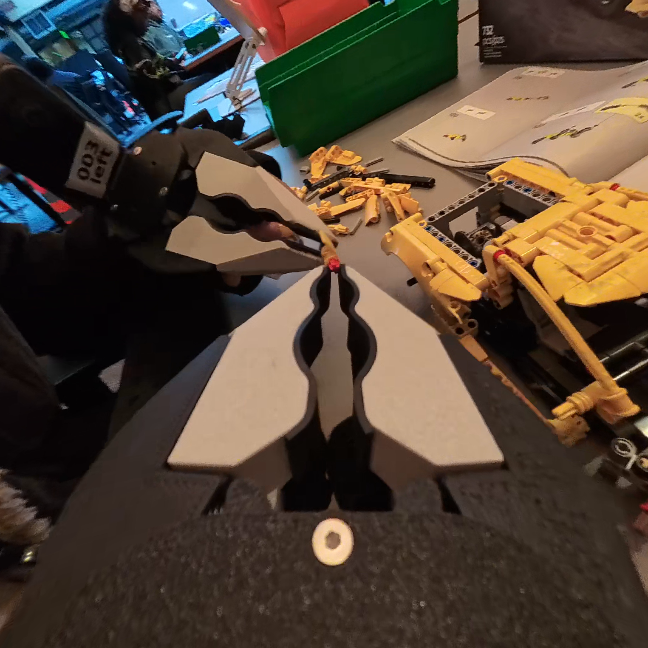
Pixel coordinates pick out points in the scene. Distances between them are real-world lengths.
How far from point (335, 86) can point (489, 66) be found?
8.81 inches

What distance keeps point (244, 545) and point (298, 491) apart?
157 millimetres

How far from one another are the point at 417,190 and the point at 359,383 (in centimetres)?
31.0

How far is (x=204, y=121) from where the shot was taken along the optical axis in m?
0.774

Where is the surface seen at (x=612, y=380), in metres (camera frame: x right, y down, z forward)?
(0.105, 0.020, 0.122)

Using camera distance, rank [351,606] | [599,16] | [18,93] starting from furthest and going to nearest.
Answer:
[599,16]
[18,93]
[351,606]

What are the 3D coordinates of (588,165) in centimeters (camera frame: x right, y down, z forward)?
(18.4, -11.1, 22.4)

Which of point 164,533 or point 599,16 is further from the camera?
point 599,16

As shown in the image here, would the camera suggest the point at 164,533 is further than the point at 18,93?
No

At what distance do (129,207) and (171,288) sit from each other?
0.149 metres

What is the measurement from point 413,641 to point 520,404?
0.164 feet

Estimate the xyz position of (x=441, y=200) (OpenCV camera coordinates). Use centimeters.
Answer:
(11.1, -11.7, 31.2)

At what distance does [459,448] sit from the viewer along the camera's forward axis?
6.7 centimetres

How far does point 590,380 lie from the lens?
0.159m

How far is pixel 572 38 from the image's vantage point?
35.5 cm

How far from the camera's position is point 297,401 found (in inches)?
3.05

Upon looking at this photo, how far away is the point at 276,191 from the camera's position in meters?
0.183

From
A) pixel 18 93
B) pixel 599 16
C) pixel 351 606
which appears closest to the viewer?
pixel 351 606

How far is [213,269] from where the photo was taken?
0.194 meters

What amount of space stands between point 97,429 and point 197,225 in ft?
0.624

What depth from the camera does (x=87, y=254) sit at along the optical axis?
0.321m

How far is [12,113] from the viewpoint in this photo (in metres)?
0.157
